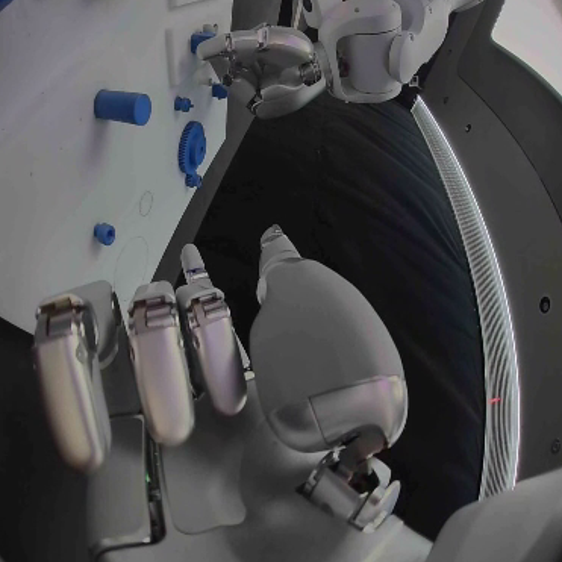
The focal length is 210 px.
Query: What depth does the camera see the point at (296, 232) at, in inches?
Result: 33.1 in
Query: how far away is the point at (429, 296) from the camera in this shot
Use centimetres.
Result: 95.5 cm
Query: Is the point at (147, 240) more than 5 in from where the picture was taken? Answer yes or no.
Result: yes
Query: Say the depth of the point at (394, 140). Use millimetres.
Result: 1556 mm
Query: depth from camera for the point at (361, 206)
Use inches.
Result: 40.0 in
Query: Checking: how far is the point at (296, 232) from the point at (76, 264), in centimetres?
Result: 78.7 cm
